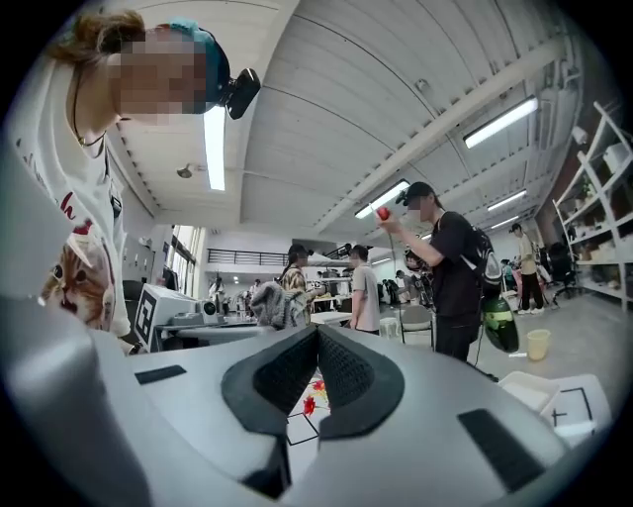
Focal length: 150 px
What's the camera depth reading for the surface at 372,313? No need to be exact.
1.4 m
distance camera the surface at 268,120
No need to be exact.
1.3 m
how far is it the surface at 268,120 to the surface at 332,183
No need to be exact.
1.5 m
